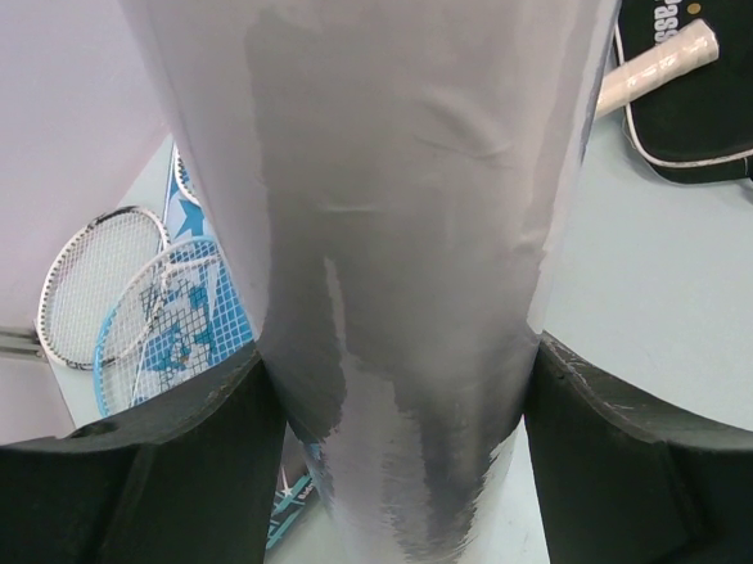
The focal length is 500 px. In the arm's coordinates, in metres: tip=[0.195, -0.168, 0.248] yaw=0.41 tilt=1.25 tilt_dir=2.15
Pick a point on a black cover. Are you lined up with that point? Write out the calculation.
Black cover: pixel (740, 107)
Going straight down, the gripper lands at: (409, 334)
Gap right in the image ~ 0.139 m
Gap up in the image ~ 0.179 m
Image right, in the arm's axes = (cos(yaw), sin(yaw)) = (cos(0.41), sin(0.41)) = (0.917, 0.399)
Image up, in the arm's axes = (-sin(yaw), cos(yaw)) = (-0.399, 0.917)
Move = gap right * image right + gap up * image up = 0.139 * (0.917, 0.399) + 0.179 * (-0.399, 0.917) = (0.056, 0.220) m
Goal = tip + move = (0.195, -0.168) + (0.056, 0.220) = (0.251, 0.052) m
Length of the move = sqrt(0.056**2 + 0.220**2) = 0.227 m
Lined up (within 0.02 m)? 0.227 >= 0.02, so no
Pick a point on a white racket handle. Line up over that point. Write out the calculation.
White racket handle: pixel (691, 49)
Going straight down, the gripper lands at: (409, 334)
Gap right in the image ~ 0.116 m
Gap up in the image ~ 0.221 m
Image right, in the arm's axes = (cos(yaw), sin(yaw)) = (cos(0.41), sin(0.41)) = (0.917, 0.399)
Image up, in the arm's axes = (-sin(yaw), cos(yaw)) = (-0.399, 0.917)
Move = gap right * image right + gap up * image up = 0.116 * (0.917, 0.399) + 0.221 * (-0.399, 0.917) = (0.018, 0.249) m
Goal = tip + move = (0.195, -0.168) + (0.018, 0.249) = (0.213, 0.081) m
Length of the move = sqrt(0.018**2 + 0.249**2) = 0.250 m
Lined up already (within 0.02 m)? 0.250 >= 0.02, so no
